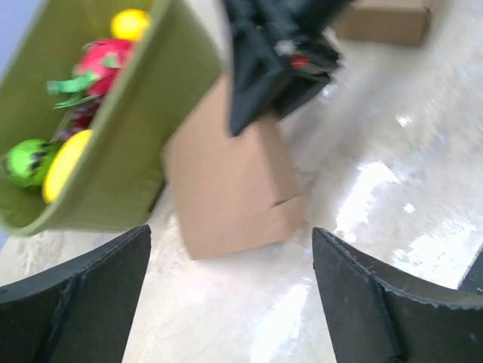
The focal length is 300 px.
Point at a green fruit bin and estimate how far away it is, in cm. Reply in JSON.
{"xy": [111, 190], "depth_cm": 37.0}
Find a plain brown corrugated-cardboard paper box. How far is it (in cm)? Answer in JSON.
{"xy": [238, 200], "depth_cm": 27.7}
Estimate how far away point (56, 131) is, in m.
0.519
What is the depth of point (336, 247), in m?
0.111
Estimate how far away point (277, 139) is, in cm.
26.1
